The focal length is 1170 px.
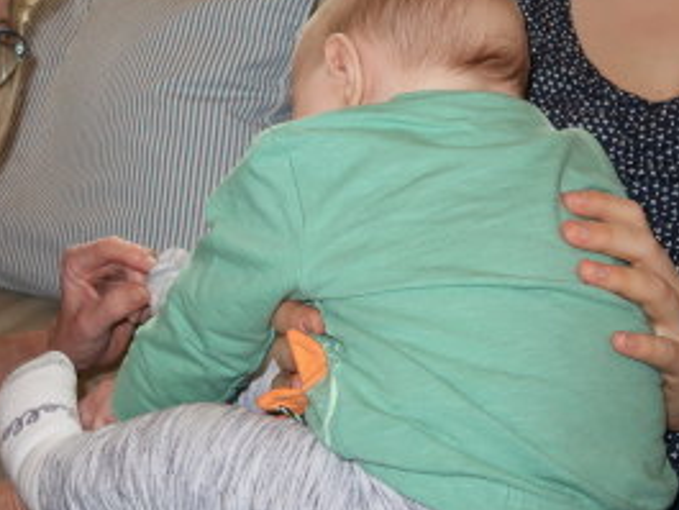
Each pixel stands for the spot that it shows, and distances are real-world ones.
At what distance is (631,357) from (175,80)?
2.76ft

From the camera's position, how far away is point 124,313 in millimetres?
1192

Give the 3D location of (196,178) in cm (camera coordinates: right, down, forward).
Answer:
(-18, -10, 149)

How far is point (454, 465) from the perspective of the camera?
0.81 m

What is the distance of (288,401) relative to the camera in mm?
961

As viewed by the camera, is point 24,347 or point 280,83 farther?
point 280,83

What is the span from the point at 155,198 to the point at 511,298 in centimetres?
77

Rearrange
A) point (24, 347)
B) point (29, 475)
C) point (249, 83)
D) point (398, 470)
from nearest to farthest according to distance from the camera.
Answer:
point (398, 470)
point (29, 475)
point (24, 347)
point (249, 83)

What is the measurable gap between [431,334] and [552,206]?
0.13 meters

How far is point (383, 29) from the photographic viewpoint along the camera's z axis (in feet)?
3.04

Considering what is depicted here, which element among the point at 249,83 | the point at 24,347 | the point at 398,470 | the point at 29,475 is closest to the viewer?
the point at 398,470

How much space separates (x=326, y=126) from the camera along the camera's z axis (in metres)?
0.87

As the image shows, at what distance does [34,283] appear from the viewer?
161 cm

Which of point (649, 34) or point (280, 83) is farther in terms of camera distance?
point (280, 83)

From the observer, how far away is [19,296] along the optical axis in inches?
65.5

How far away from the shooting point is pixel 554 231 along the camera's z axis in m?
0.84

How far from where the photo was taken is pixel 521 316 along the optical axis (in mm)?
822

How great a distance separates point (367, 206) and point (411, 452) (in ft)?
0.57

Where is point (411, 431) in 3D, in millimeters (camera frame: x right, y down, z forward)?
(48, 119, 822)

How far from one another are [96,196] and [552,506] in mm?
889

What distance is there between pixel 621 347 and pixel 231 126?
0.77 m

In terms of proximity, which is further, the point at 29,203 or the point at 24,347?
the point at 29,203

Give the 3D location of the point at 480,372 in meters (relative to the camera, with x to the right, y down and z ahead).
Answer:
(0.09, 0.08, 0.81)
